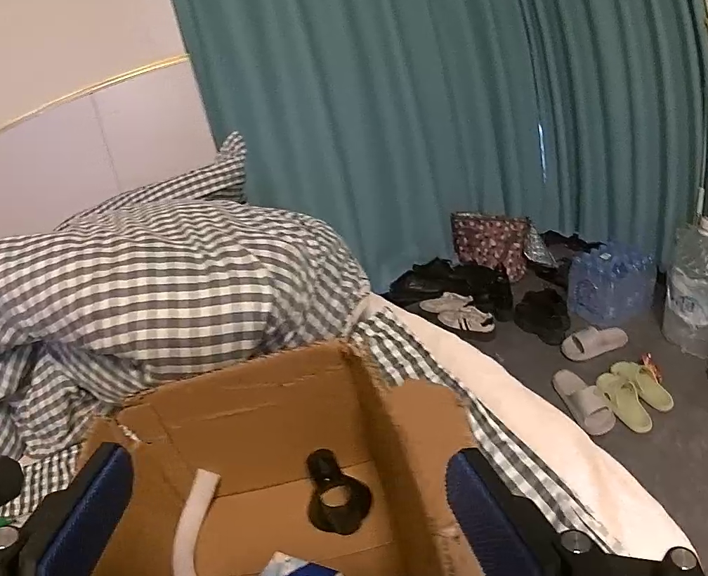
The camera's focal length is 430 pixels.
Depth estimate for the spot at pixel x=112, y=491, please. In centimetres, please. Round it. 9cm.
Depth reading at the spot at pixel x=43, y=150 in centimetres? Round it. 106cm.
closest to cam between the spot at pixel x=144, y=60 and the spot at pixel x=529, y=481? The spot at pixel x=529, y=481.
